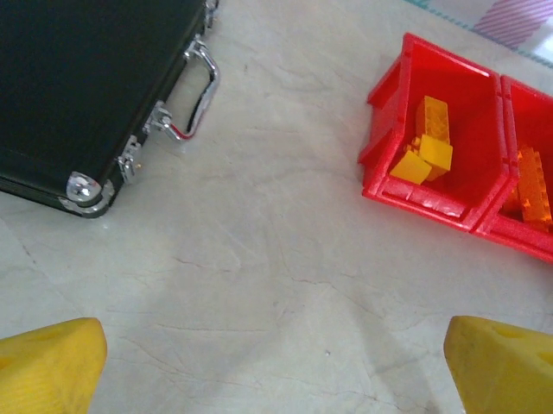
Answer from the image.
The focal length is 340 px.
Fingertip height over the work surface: 0.195 m.
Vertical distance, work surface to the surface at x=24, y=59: 0.062 m.
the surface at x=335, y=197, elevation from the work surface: 0.000 m.
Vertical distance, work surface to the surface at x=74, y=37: 0.063 m.
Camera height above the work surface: 0.290 m.
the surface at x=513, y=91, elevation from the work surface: 0.074 m.
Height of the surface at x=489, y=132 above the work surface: 0.068 m.
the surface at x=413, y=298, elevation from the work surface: 0.000 m.
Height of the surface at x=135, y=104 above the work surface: 0.062 m.
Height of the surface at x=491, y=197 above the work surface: 0.062 m.
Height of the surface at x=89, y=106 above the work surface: 0.062 m.
